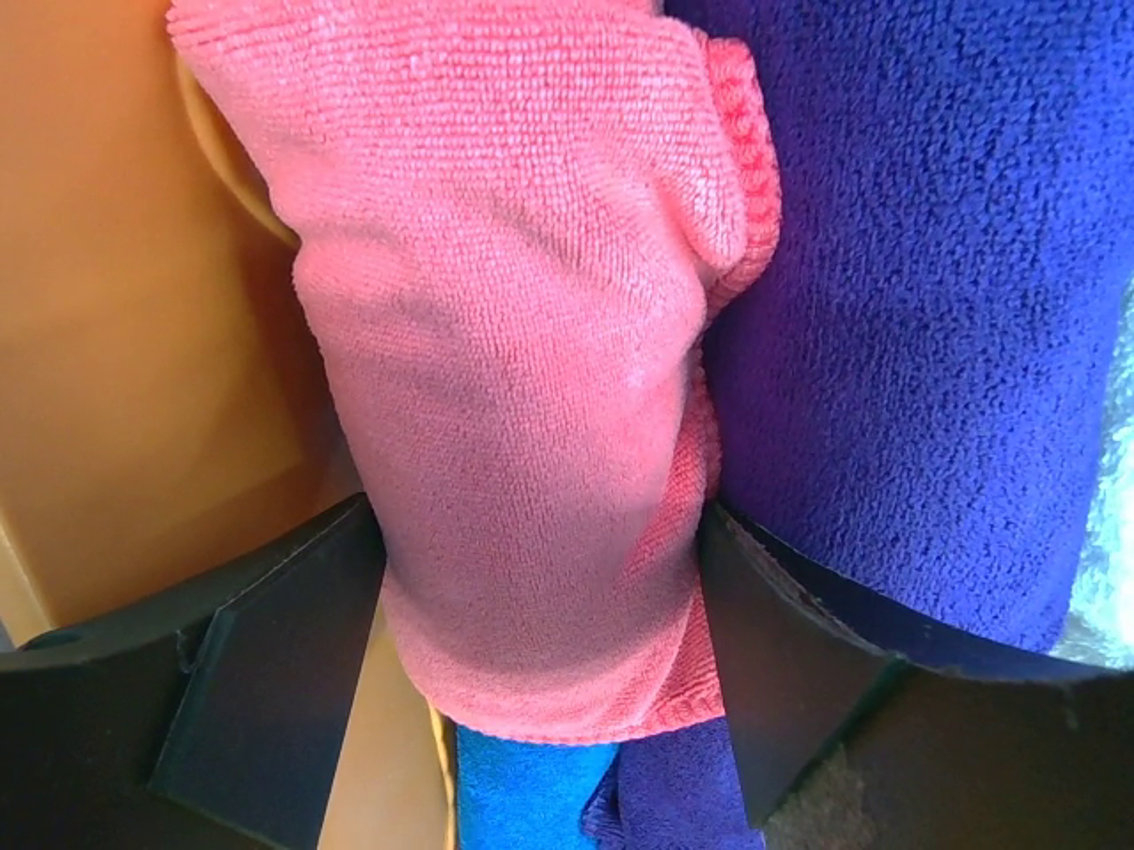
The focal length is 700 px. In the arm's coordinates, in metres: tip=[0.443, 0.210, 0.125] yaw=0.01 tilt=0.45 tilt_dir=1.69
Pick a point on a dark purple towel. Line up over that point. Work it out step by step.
Dark purple towel: pixel (908, 376)
Spot straight below the gripper: (540, 513)
Gap right in the picture ≈ 0.058 m
Gap up in the picture ≈ 0.042 m
Picture right, in the arm's axes = (cos(yaw), sin(yaw)) = (cos(0.01), sin(0.01)) = (1.000, 0.010)
Picture up, in the arm's axes = (-sin(yaw), cos(yaw)) = (-0.010, 1.000)
Move = gap right × picture right + gap up × picture up = 0.058 × (1.000, 0.010) + 0.042 × (-0.010, 1.000) = (0.058, 0.043) m
New position = tip + move = (0.443, 0.210) + (0.058, 0.043) = (0.501, 0.253) m
Length of the move = √(0.058² + 0.043²) = 0.072 m
Lined up already (within 0.02 m)? 0.072 ≥ 0.02, so no
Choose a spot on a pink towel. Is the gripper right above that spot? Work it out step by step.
Pink towel: pixel (514, 181)
Spot straight below the gripper: (540, 513)
Gap right in the picture ≈ 0.001 m
Gap up in the picture ≈ 0.070 m
Picture right, in the arm's axes = (cos(yaw), sin(yaw)) = (cos(0.01), sin(0.01)) = (1.000, 0.010)
Picture up, in the arm's axes = (-sin(yaw), cos(yaw)) = (-0.010, 1.000)
Move = gap right × picture right + gap up × picture up = 0.001 × (1.000, 0.010) + 0.070 × (-0.010, 1.000) = (0.000, 0.070) m
New position = tip + move = (0.443, 0.210) + (0.000, 0.070) = (0.443, 0.280) m
Length of the move = √(0.000² + 0.070²) = 0.070 m
Lined up (within 0.02 m)? 0.070 ≥ 0.02, so no
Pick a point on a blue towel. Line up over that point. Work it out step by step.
Blue towel: pixel (521, 792)
Spot straight below the gripper: (540, 513)
Gap right in the picture ≈ -0.012 m
Gap up in the picture ≈ -0.139 m
Picture right, in the arm's axes = (cos(yaw), sin(yaw)) = (cos(0.01), sin(0.01)) = (1.000, 0.010)
Picture up, in the arm's axes = (-sin(yaw), cos(yaw)) = (-0.010, 1.000)
Move = gap right × picture right + gap up × picture up = -0.012 × (1.000, 0.010) + (-0.139) × (-0.010, 1.000) = (-0.011, -0.139) m
New position = tip + move = (0.443, 0.210) + (-0.011, -0.139) = (0.432, 0.071) m
Length of the move = √((-0.011)² + (-0.139)²) = 0.139 m
Lined up already (within 0.02 m)? 0.139 ≥ 0.02, so no
